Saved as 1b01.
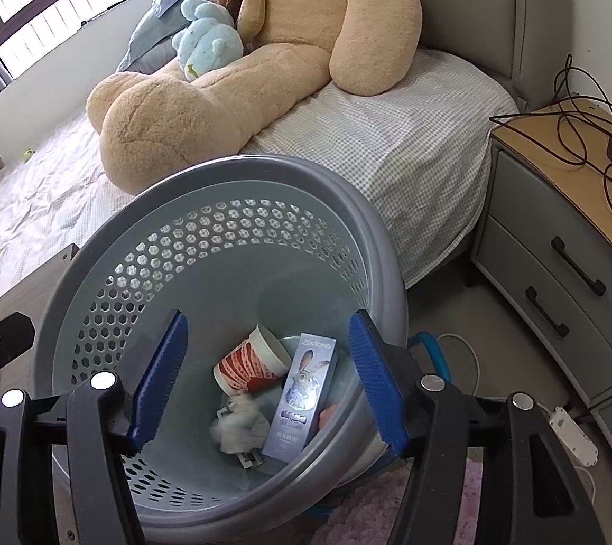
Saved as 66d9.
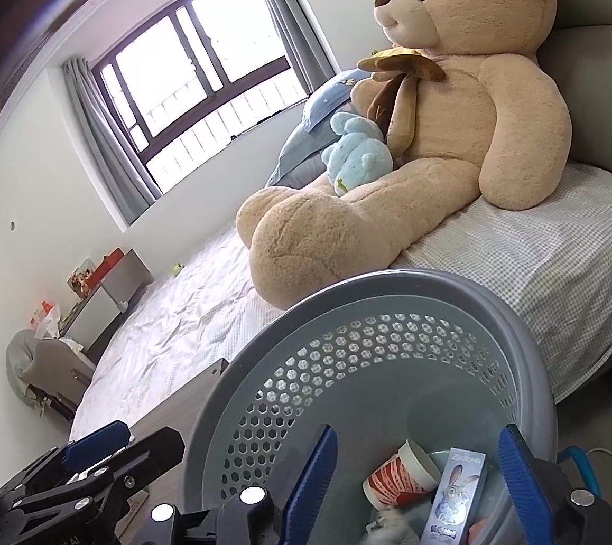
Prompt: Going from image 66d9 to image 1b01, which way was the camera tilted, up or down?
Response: Down

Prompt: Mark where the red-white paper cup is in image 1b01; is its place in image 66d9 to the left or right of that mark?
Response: Right

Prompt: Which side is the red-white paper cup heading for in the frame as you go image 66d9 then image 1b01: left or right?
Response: Left

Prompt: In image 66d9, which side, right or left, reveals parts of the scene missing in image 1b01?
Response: Left

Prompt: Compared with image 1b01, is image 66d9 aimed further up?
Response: Yes

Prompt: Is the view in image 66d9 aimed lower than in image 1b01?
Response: No

